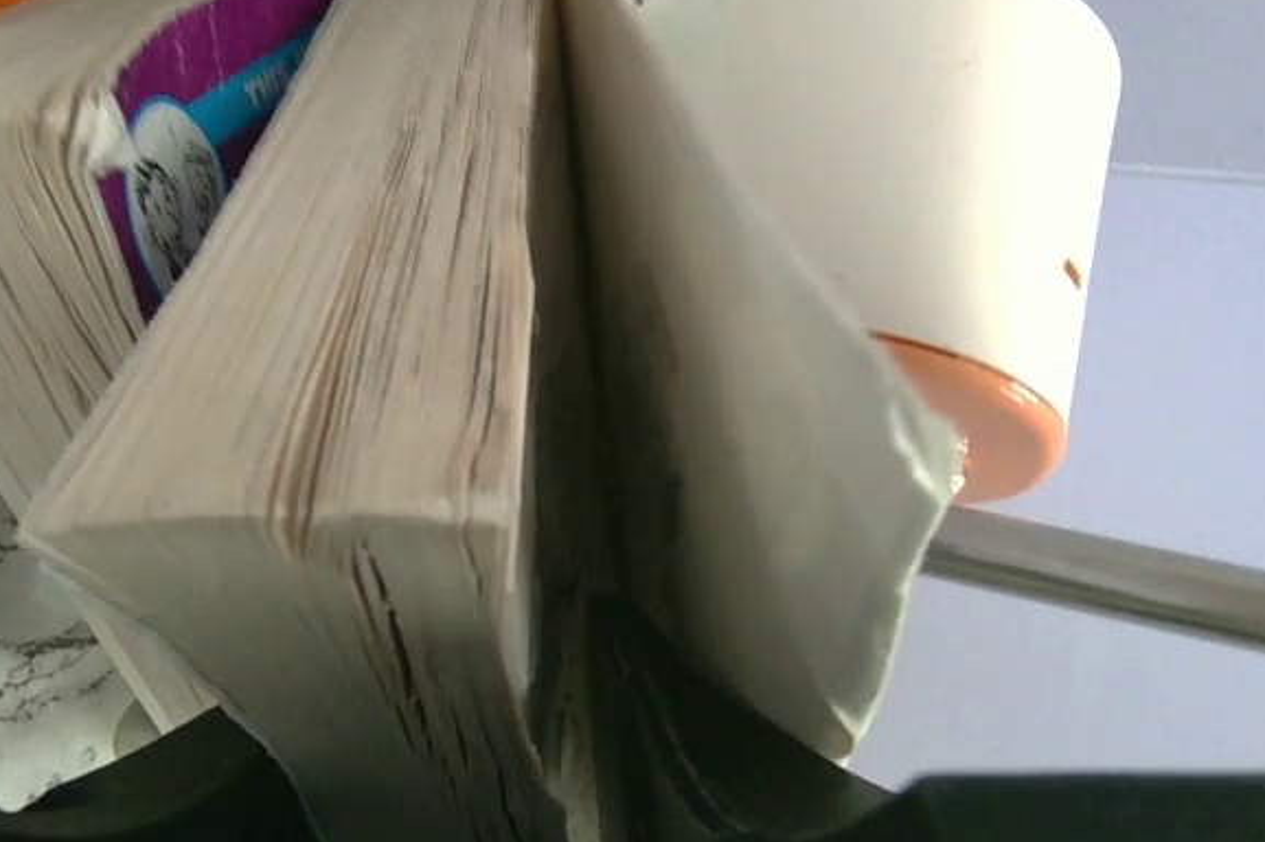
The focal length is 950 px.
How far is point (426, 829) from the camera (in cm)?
9.1
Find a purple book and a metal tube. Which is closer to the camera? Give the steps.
Purple book: pixel (200, 84), depth ≈ 11.0 cm
Metal tube: pixel (1180, 593), depth ≈ 28.6 cm
Compare the depths: 11.0 < 28.6
Closer: purple book
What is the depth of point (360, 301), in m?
0.081
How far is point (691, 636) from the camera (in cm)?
11.9
